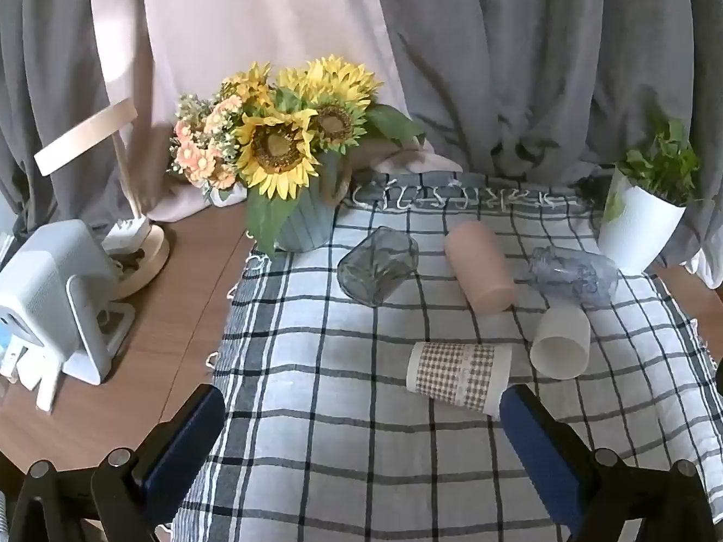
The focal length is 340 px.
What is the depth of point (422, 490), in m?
0.261
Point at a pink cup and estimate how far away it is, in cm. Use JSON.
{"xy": [479, 266], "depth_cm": 38.1}
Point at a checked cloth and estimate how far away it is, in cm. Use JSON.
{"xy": [344, 467], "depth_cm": 28.2}
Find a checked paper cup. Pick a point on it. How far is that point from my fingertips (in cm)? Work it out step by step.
Where the fingertips would meet: at (361, 379), depth ≈ 13.1 cm
Checked paper cup: at (456, 372), depth ≈ 28.6 cm
Forward = object depth - fingertip depth = 28.6 - 13.1 = 15.5 cm
Right of the fingertips ≈ 8.5 cm
Down from the fingertips ≈ 3.7 cm
Distance = sqrt(forward^2 + right^2 + down^2) = sqrt(15.5^2 + 8.5^2 + 3.7^2) = 18.1 cm
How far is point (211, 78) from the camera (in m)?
0.400
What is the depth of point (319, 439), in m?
0.302
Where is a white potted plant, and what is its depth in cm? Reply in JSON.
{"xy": [644, 211], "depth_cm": 34.9}
